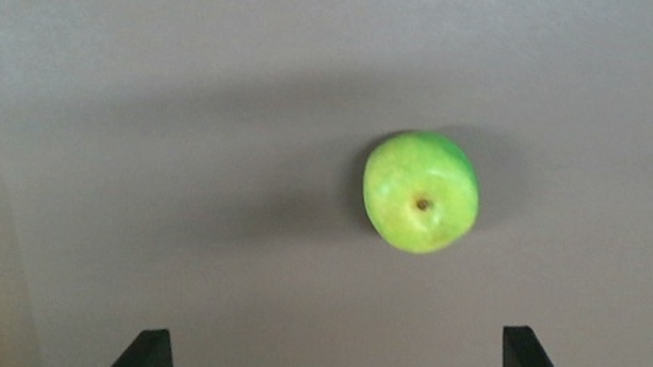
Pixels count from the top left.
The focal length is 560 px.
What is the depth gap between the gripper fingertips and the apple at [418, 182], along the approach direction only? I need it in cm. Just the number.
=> 19.7
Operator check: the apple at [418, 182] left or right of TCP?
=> right
